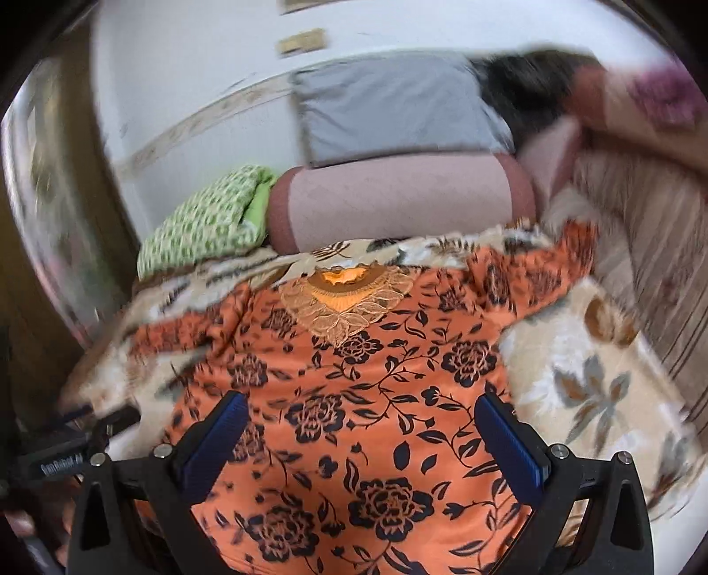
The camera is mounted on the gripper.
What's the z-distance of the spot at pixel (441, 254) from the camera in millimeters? 579 millimeters
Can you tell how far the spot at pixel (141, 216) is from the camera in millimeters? 1003 millimeters
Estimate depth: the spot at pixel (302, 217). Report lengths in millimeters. 728 millimeters
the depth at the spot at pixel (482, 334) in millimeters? 359 millimeters
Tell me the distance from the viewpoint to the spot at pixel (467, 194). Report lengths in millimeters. 647 millimeters
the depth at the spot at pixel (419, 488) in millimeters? 226 millimeters
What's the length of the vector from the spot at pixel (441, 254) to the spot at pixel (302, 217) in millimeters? 400 millimeters
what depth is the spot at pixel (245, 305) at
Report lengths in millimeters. 521 millimeters
